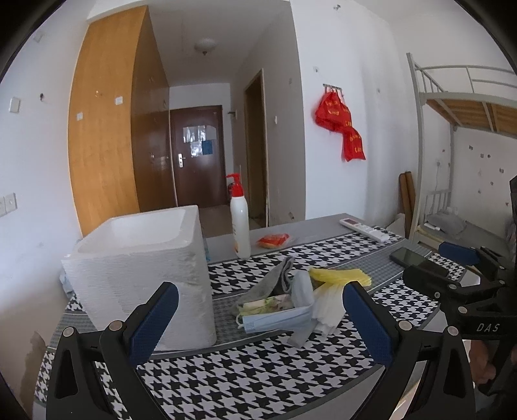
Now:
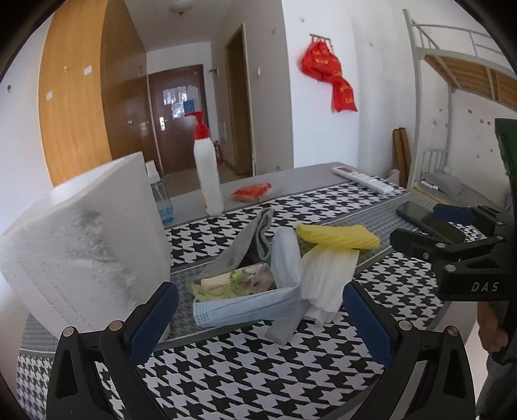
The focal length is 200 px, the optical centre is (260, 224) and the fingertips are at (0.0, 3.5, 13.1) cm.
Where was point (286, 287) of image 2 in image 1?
[303, 306]
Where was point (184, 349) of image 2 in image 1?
[227, 351]
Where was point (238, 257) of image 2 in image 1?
[268, 289]
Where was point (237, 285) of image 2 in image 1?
[268, 308]
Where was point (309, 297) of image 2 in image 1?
[318, 316]
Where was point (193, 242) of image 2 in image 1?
[228, 278]
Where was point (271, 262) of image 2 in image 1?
[292, 293]
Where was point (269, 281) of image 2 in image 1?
[290, 306]
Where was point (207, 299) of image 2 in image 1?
[250, 314]
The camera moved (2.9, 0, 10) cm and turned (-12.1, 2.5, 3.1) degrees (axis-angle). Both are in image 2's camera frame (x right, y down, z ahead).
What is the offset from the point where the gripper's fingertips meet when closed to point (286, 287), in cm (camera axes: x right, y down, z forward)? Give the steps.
In image 1: (303, 306)
Lens distortion: too large to triangulate
Depth by eye ≈ 15.2 cm
Right of the camera ≈ 2.1 cm
Down from the camera ≈ 5.0 cm
From the fingertips = (right, down, depth) − fingertips = (2.1, 5.0, 15.2) − (0.0, 3.5, 13.1) = (2.1, 1.5, 2.1) cm
Between the fingers? no
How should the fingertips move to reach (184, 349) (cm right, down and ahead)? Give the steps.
In image 1: (227, 351)
Lens distortion: large, but it has little effect on this depth
Corrected for the turn = (227, 351) rotated by (12.1, -2.5, -3.1) degrees = (227, 300)
Shift in y = 300 − 349 = -49 px
Pixels from centre = 300 − 224 = 76 px
Depth = (focal length × move down − pixels from centre × move ahead) ÷ shift = (200 × 0 − 76 × 10) ÷ (-49) = (0 − 760) ÷ (-49) = -760 ÷ (-49) = 15.5 cm
Right of the camera ≈ -7.3 cm
Down from the camera ≈ 12.0 cm
From the fingertips = (right, down, depth) − fingertips = (-7.3, 12.0, 15.5) − (0.0, 3.5, 13.1) = (-7.3, 8.5, 2.4) cm
Between the fingers? no
